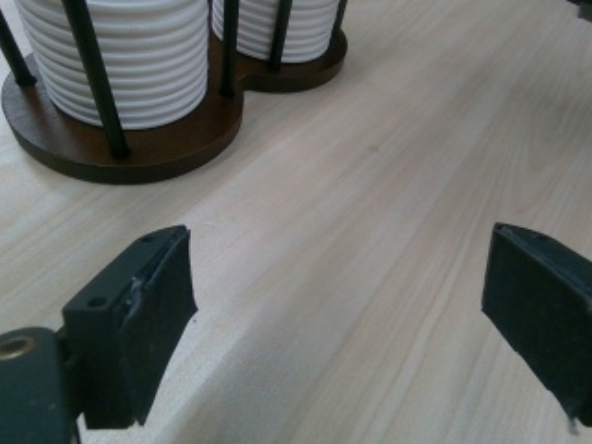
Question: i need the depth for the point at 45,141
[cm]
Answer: 16.2 centimetres or so.

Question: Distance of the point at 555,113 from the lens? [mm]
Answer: I'd estimate 281 millimetres.

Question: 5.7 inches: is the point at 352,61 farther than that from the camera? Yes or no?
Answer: Yes.

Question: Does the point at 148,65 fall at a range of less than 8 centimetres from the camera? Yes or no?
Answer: No.

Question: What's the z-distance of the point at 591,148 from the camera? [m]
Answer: Close to 0.261 metres.

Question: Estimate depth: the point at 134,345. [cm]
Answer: Roughly 6.8 centimetres from the viewpoint.

